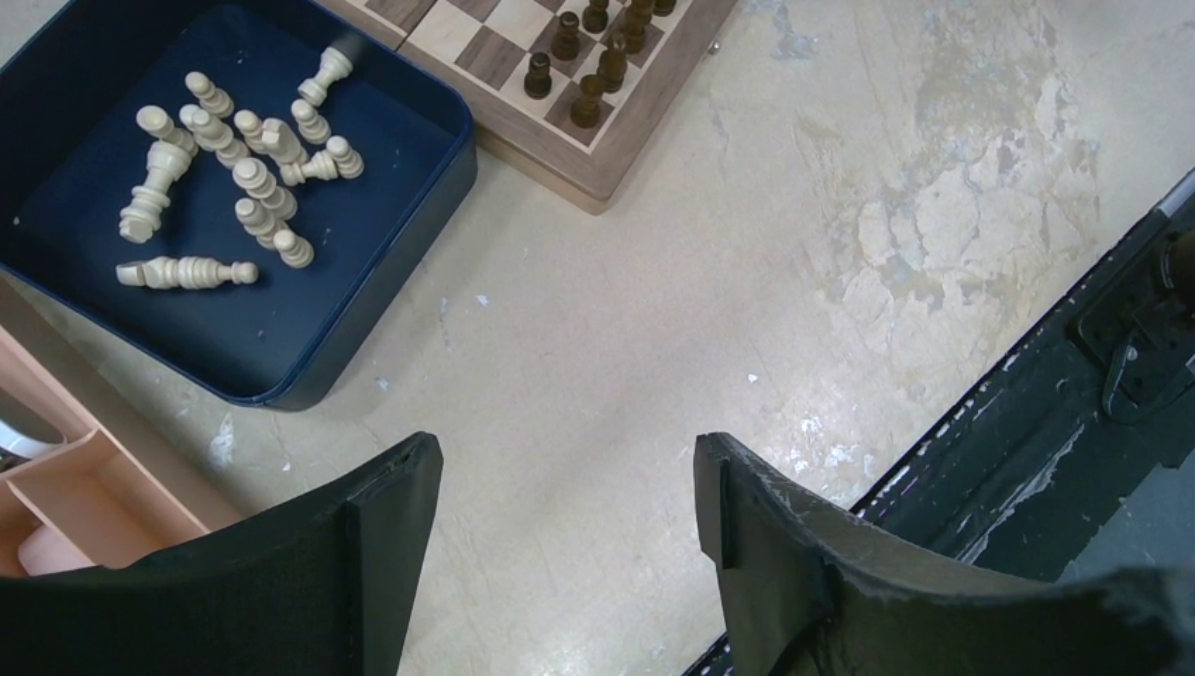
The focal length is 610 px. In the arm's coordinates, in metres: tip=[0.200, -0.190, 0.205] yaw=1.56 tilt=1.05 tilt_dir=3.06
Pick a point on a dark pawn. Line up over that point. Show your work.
Dark pawn: at (537, 80)
Going straight down, the gripper lands at: (542, 462)
Offset right in the picture ≈ -0.011 m
Offset up in the picture ≈ 0.207 m
Picture right, in the arm's axes = (cos(yaw), sin(yaw)) = (cos(1.56), sin(1.56)) = (0.011, 1.000)
Picture up, in the arm's axes = (-sin(yaw), cos(yaw)) = (-1.000, 0.011)
Move = offset right × picture right + offset up × picture up = -0.011 × (0.011, 1.000) + 0.207 × (-1.000, 0.011) = (-0.207, -0.009) m
Goal = tip + move = (0.200, -0.190) + (-0.207, -0.009) = (-0.007, -0.199) m
Distance to move = √((-0.207)² + (-0.009)²) = 0.207 m
Lined up already (within 0.02 m)? 0.207 ≥ 0.02, so no
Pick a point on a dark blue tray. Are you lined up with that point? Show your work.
Dark blue tray: at (262, 338)
Going straight down, the gripper lands at: (542, 462)
Offset right in the picture ≈ -0.151 m
Offset up in the picture ≈ 0.062 m
Picture right, in the arm's axes = (cos(yaw), sin(yaw)) = (cos(1.56), sin(1.56)) = (0.011, 1.000)
Picture up, in the arm's axes = (-sin(yaw), cos(yaw)) = (-1.000, 0.011)
Move = offset right × picture right + offset up × picture up = -0.151 × (0.011, 1.000) + 0.062 × (-1.000, 0.011) = (-0.064, -0.150) m
Goal = tip + move = (0.200, -0.190) + (-0.064, -0.150) = (0.136, -0.340) m
Distance to move = √((-0.064)² + (-0.150)²) = 0.163 m
Lined up (within 0.02 m)? 0.163 ≥ 0.02, so no
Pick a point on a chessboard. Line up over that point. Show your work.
Chessboard: at (471, 41)
Going straight down, the gripper lands at: (542, 462)
Offset right in the picture ≈ -0.050 m
Offset up in the picture ≈ 0.233 m
Picture right, in the arm's axes = (cos(yaw), sin(yaw)) = (cos(1.56), sin(1.56)) = (0.011, 1.000)
Picture up, in the arm's axes = (-sin(yaw), cos(yaw)) = (-1.000, 0.011)
Move = offset right × picture right + offset up × picture up = -0.050 × (0.011, 1.000) + 0.233 × (-1.000, 0.011) = (-0.234, -0.047) m
Goal = tip + move = (0.200, -0.190) + (-0.234, -0.047) = (-0.034, -0.237) m
Distance to move = √((-0.234)² + (-0.047)²) = 0.239 m
Lined up already (within 0.02 m)? 0.239 ≥ 0.02, so no
